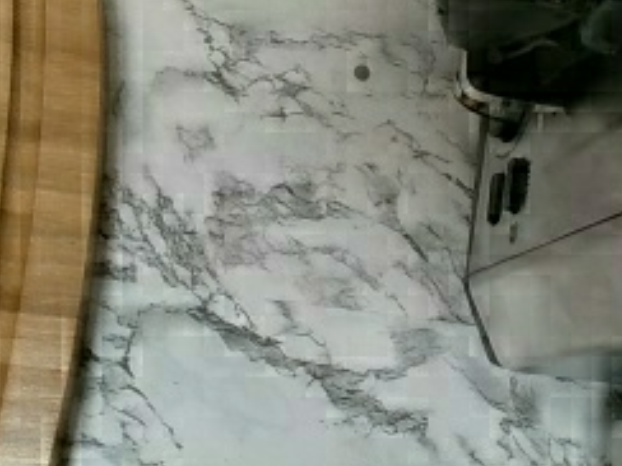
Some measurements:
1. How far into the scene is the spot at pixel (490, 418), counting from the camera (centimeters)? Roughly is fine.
27cm
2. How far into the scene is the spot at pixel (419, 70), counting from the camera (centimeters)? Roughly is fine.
29cm
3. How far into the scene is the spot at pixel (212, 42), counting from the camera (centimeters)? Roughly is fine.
28cm
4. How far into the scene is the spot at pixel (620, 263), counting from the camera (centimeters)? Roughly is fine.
16cm
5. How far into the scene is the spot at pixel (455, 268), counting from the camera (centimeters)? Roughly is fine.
27cm
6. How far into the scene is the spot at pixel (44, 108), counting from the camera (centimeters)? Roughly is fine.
25cm
